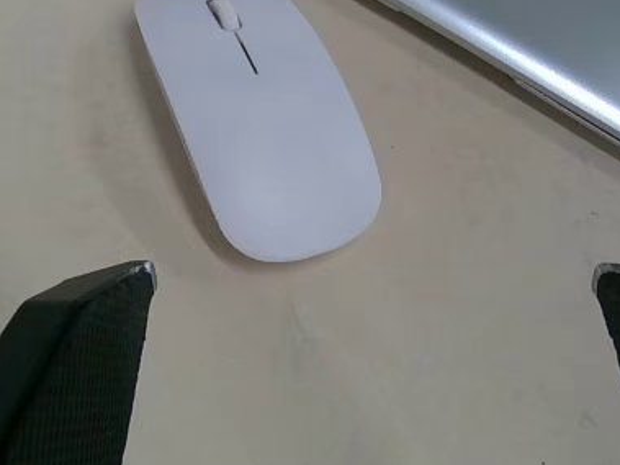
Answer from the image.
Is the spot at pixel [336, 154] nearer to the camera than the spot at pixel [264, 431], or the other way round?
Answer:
spot at pixel [264, 431]
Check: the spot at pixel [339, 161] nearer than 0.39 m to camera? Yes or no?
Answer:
yes
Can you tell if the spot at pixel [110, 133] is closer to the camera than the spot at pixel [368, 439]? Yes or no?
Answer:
no
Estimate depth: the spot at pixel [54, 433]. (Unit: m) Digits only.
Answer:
0.066
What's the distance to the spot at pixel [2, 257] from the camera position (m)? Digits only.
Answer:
0.164
